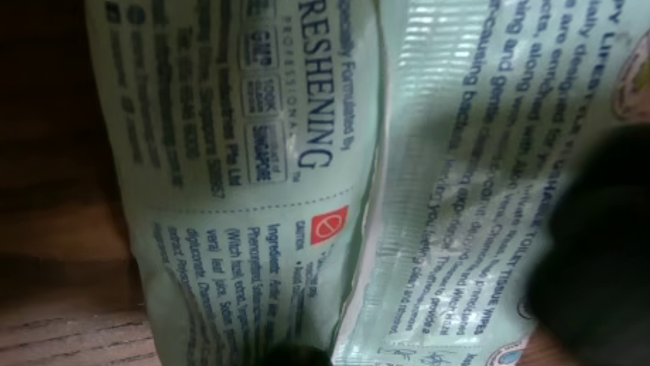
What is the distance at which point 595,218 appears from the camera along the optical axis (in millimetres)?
71

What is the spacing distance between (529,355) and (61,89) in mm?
152

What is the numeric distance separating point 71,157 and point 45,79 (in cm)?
1.2

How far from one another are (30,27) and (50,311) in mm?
47

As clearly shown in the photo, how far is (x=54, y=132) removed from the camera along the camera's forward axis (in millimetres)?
64

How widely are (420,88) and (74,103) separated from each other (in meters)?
0.05

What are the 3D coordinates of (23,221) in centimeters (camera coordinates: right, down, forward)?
(-4.7, 0.6, 6.7)

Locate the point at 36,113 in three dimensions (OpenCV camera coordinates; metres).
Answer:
(-0.041, -0.010, 0.062)

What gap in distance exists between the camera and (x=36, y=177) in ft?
0.21

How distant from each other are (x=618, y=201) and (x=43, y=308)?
0.09 metres

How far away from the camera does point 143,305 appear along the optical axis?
8.3 cm

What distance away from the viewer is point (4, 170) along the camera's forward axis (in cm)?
6.3

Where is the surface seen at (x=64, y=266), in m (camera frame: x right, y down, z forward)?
(-0.044, 0.014, 0.073)

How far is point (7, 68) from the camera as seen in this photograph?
0.06 m

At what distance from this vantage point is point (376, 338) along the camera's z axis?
97 mm

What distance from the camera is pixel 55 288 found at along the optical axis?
0.07 m

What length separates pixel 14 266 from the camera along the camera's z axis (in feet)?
0.23
